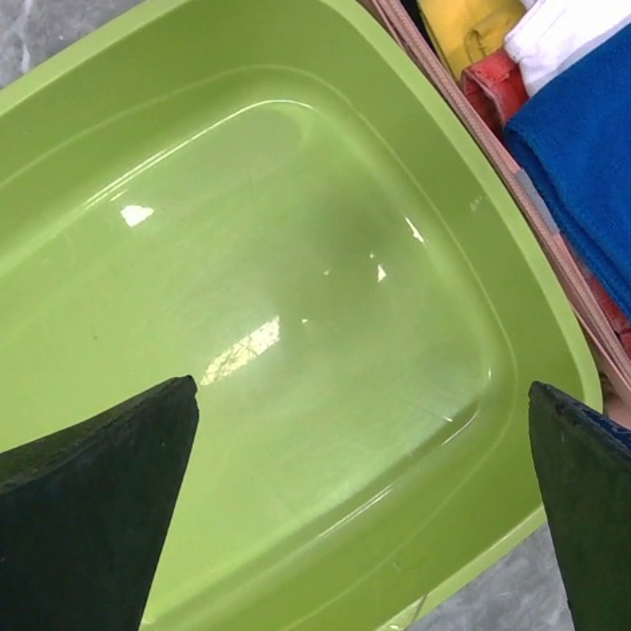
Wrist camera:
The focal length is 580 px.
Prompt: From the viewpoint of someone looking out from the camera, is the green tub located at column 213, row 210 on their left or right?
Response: Left.

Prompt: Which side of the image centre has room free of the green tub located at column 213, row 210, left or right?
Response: Right.

